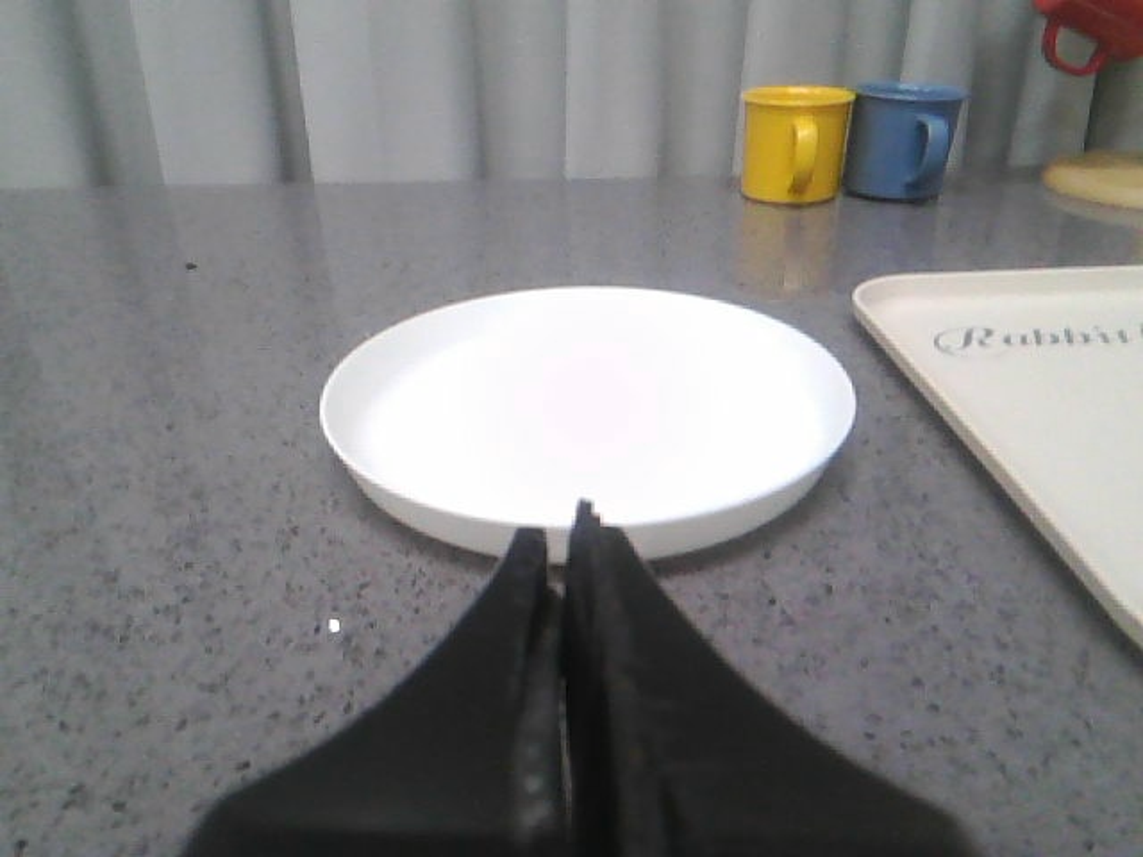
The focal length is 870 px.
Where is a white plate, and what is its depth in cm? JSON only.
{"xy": [588, 404], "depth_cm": 33.4}
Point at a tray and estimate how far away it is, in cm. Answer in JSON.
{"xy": [1074, 445], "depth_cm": 29.2}
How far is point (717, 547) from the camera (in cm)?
24.9
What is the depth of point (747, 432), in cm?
30.9
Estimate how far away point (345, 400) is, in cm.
30.7
